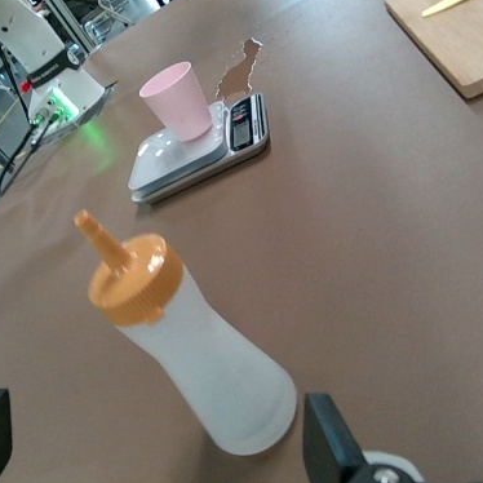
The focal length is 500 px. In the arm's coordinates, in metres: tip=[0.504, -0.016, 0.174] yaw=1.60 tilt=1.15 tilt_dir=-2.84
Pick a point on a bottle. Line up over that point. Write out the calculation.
Bottle: pixel (238, 391)
Spot straight below the gripper: below the image
Gap right in the image ≈ -0.023 m
Gap up in the image ≈ 0.079 m
Image right, in the arm's axes = (cos(yaw), sin(yaw)) = (cos(1.60), sin(1.60)) = (-0.029, 1.000)
Image up, in the arm's axes = (-sin(yaw), cos(yaw)) = (-1.000, -0.029)
Move = gap right × image right + gap up × image up = -0.023 × (-0.029, 1.000) + 0.079 × (-1.000, -0.029) = (-0.078, -0.025) m
Target = tip + move = (0.504, -0.016) + (-0.078, -0.025) = (0.426, -0.041) m
Length of the move = √((-0.078)² + (-0.025)²) = 0.082 m
Already lined up (within 0.02 m)? 0.082 ≥ 0.02, so no
